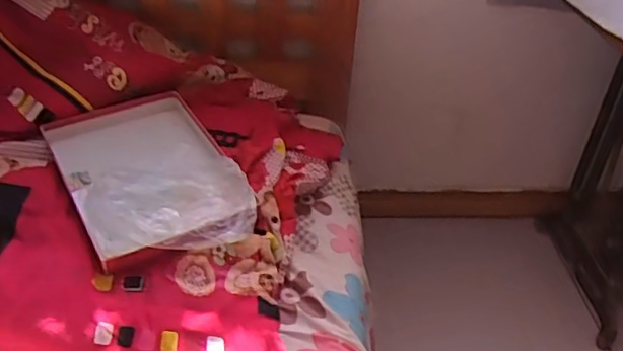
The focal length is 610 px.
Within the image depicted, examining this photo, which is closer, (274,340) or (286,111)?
(274,340)

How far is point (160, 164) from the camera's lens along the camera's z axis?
36.92 inches

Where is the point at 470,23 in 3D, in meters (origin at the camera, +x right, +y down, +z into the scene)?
(0.362, -0.346, 1.386)

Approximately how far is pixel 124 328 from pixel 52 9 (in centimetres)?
58.5

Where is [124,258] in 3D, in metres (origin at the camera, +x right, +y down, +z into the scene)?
(-0.248, 0.109, 0.803)

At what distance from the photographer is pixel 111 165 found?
0.94 meters

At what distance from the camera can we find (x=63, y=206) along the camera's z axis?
2.935 ft

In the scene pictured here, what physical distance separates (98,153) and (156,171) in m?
0.10

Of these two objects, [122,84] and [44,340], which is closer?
[44,340]

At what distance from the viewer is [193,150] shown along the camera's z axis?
3.272 ft

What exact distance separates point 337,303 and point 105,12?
2.058 ft

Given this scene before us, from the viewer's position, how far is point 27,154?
96.9 centimetres

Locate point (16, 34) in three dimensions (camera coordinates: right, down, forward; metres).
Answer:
(-0.507, -0.242, 1.044)

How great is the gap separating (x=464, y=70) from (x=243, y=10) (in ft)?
1.82

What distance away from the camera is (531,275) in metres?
1.53

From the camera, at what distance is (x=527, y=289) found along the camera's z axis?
4.932 ft

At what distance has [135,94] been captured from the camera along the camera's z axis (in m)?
1.03

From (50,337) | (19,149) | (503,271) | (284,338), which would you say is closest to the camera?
(50,337)

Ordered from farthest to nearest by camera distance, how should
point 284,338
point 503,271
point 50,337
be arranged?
point 503,271 > point 284,338 > point 50,337

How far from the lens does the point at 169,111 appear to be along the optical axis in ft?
3.39

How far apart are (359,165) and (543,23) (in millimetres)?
560

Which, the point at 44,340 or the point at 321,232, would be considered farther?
the point at 321,232

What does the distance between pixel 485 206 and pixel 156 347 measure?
1.10 metres
